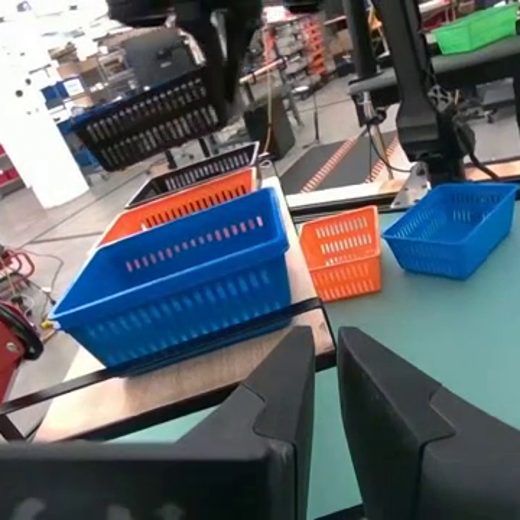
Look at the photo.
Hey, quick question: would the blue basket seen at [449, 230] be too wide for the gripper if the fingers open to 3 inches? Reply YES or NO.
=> YES
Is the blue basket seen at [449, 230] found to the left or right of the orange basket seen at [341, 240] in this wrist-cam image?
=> Right
